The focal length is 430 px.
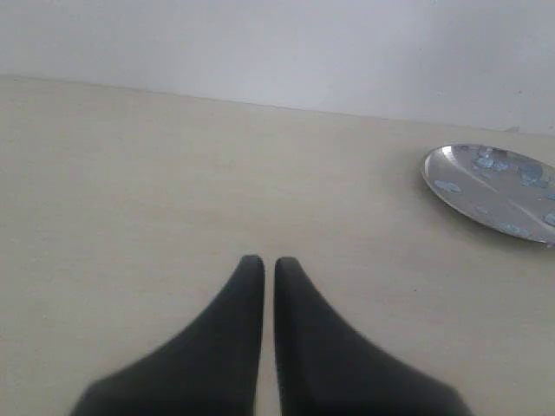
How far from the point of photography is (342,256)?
1.302 ft

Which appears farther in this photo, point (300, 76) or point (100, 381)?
point (300, 76)

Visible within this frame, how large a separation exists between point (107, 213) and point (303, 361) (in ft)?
1.308

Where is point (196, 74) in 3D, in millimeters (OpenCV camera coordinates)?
(-124, -180, 671)

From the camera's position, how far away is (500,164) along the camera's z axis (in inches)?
22.57

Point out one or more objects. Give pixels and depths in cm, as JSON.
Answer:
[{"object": "plate", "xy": [486, 195], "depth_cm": 50.9}]

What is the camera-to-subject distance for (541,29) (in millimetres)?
598

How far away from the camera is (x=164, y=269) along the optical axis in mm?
364

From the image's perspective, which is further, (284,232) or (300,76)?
(300,76)

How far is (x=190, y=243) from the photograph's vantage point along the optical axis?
1.298ft

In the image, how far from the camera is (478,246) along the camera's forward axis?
42.4cm

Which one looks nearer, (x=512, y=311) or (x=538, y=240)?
(x=512, y=311)

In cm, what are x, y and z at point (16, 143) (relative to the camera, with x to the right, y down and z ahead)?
(-31.8, -5.6, 52.9)

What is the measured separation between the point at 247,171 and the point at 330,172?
0.339 feet

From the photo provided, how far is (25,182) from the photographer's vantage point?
1.510 feet

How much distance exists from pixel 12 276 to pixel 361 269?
291 millimetres

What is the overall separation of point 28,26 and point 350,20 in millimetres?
477

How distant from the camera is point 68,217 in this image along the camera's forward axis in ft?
1.359
